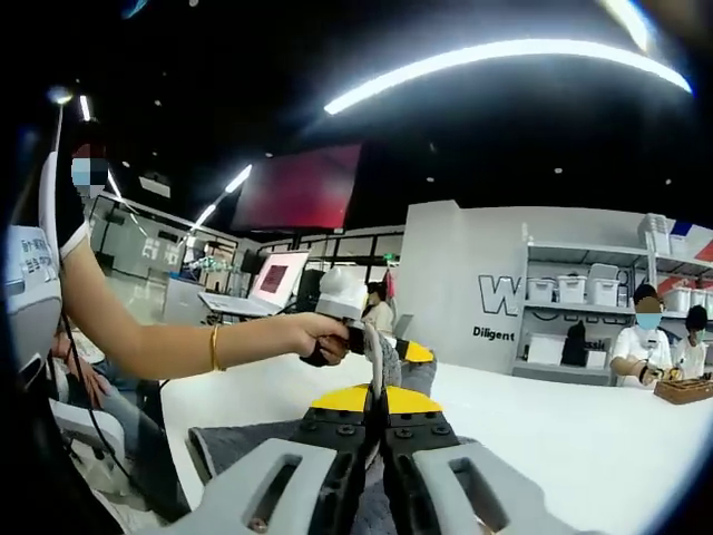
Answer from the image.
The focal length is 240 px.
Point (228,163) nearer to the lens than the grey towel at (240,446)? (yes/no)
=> No
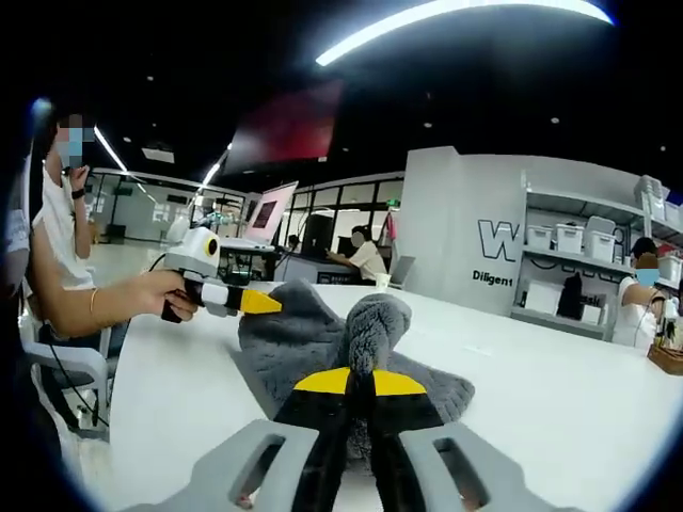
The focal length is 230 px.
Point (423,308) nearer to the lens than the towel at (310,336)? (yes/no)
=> No
